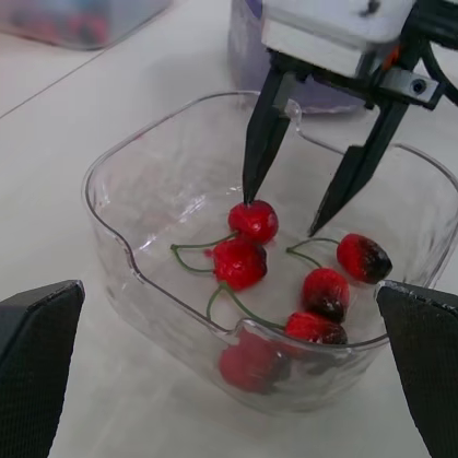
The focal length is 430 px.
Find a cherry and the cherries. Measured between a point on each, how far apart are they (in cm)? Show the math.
Cherry: at (254, 219), depth: about 25.6 cm
Cherries: at (237, 262), depth: about 24.0 cm
Gap across the image: about 2.8 cm
Depth gap = 25.6 - 24.0 = 1.6 cm
Total distance = sqrt(gap across the image^2 + depth gap^2) = sqrt(2.8^2 + 1.6^2) = 3.2 cm
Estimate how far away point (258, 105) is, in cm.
22.4
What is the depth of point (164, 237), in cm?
27.4
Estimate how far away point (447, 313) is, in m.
0.075
